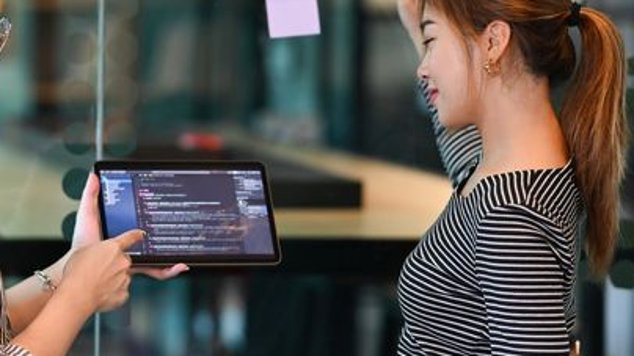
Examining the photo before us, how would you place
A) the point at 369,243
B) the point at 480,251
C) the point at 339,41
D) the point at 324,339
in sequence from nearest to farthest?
the point at 480,251, the point at 369,243, the point at 324,339, the point at 339,41

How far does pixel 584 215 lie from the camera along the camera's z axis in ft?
7.17

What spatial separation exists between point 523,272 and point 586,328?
1.53 metres

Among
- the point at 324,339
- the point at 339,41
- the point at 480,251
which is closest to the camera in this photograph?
the point at 480,251

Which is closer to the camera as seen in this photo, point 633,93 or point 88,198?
point 88,198

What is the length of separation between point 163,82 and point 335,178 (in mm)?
4086

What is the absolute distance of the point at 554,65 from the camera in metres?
2.02

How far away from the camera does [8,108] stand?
15.7 feet

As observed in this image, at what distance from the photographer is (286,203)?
3.31 metres

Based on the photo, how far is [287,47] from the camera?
706 centimetres

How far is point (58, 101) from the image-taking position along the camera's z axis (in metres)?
6.81

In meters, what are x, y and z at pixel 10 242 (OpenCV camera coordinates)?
(-0.56, 0.12, 2.87)

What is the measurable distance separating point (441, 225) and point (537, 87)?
220 mm

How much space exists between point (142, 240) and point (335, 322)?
1.95 m

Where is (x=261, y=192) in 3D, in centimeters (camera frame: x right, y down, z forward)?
(-8, 2, 216)

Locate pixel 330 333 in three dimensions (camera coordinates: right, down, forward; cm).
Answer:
(3, 39, 398)

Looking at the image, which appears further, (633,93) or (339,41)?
(339,41)

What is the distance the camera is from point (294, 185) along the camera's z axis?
3340mm

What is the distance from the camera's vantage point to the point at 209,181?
7.05ft

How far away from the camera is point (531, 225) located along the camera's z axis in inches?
74.8

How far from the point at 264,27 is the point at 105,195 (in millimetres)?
1361

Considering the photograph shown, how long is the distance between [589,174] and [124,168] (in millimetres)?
621

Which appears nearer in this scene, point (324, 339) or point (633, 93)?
point (633, 93)
